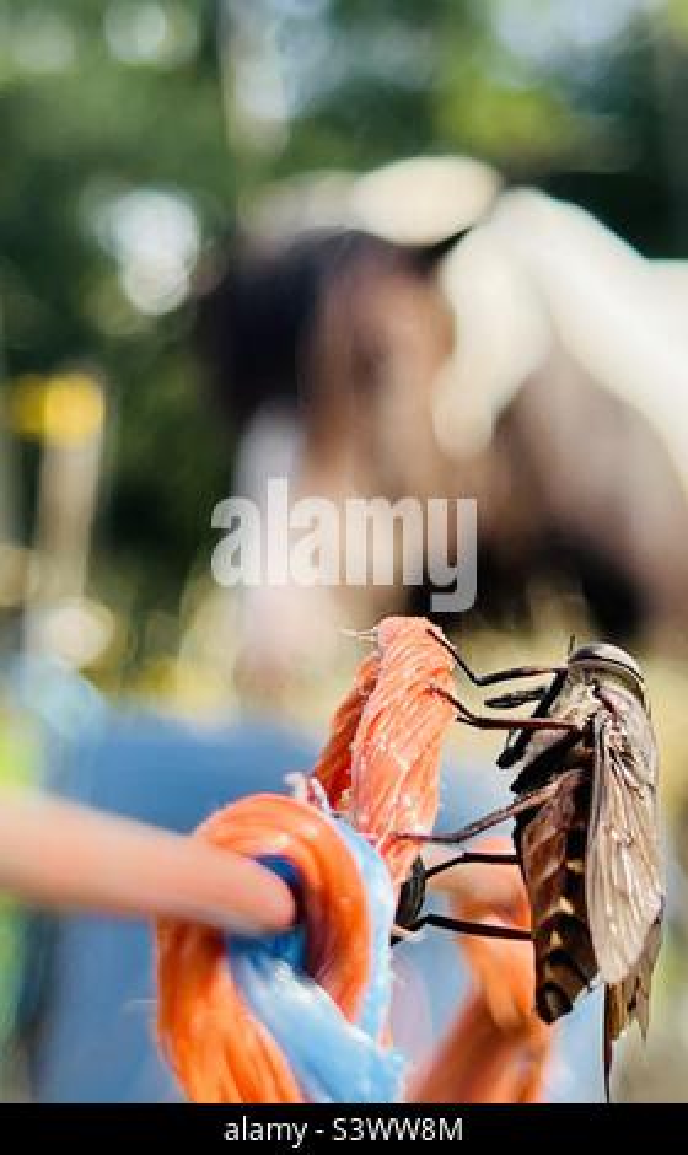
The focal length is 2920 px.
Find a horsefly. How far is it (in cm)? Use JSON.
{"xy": [583, 826], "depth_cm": 15.2}
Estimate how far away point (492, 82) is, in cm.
20.8
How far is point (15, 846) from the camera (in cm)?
12.5
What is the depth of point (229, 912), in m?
0.14
